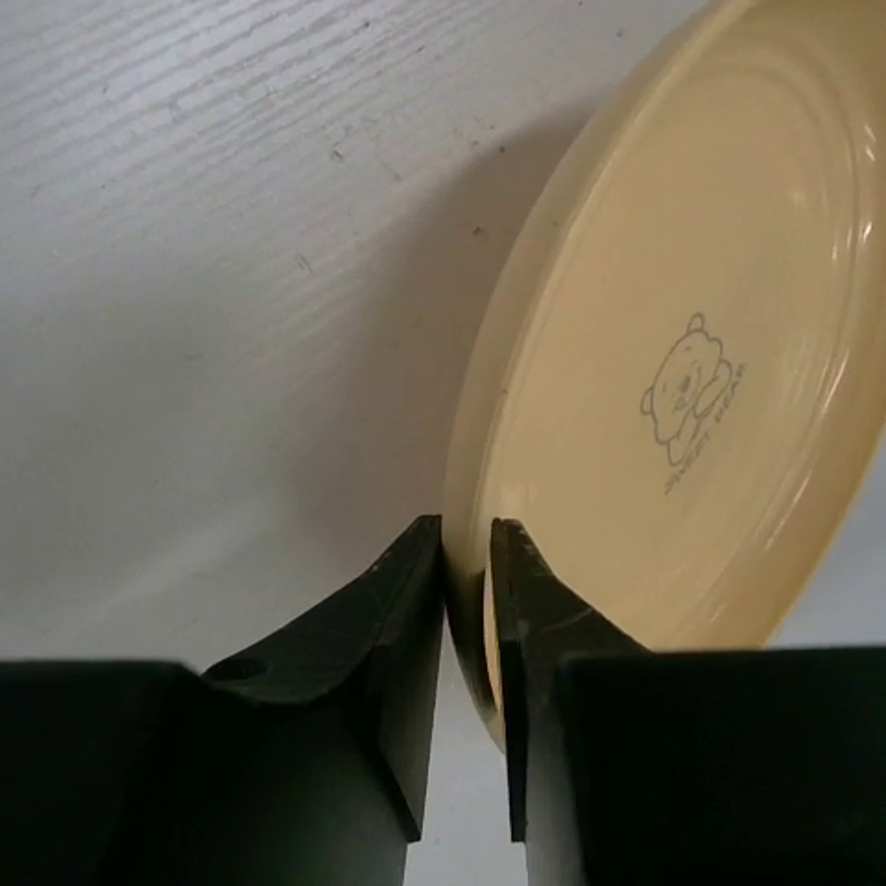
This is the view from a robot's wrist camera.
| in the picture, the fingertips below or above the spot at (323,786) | above |
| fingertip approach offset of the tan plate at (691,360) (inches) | 2.7 |
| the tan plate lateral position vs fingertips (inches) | right by 2.5 |
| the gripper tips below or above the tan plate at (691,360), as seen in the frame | below |
